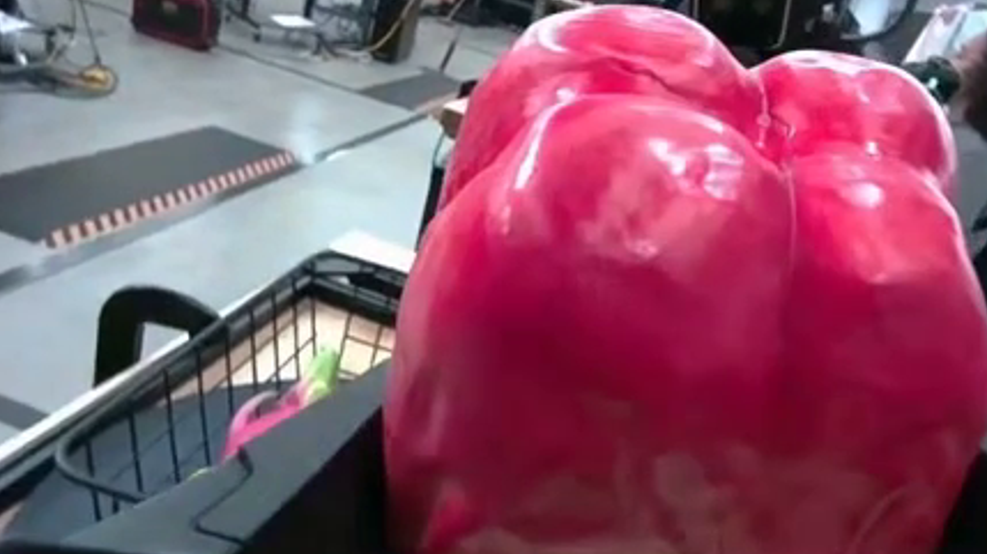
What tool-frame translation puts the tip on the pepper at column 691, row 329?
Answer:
0.0 inches to the right, 1.1 inches up, 1.4 inches back
